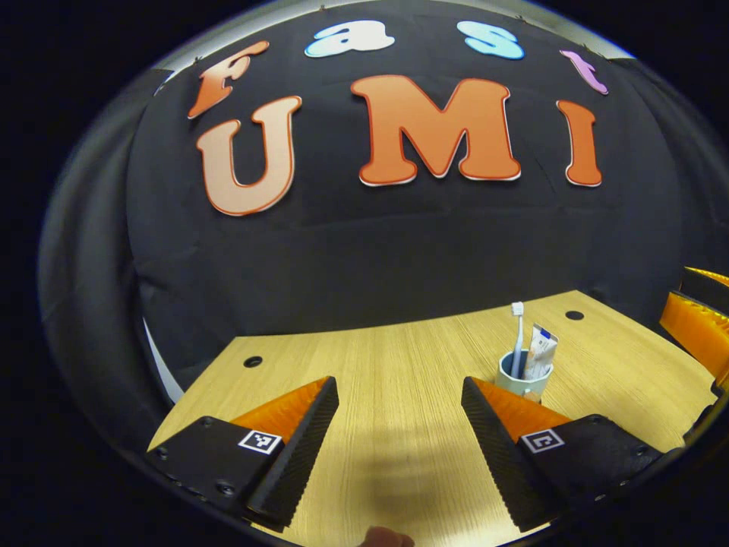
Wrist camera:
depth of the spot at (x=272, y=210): 17 inches
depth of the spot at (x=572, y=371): 10 inches
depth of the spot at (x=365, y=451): 9 inches
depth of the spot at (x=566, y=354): 12 inches
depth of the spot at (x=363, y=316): 21 inches
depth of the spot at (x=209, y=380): 16 inches
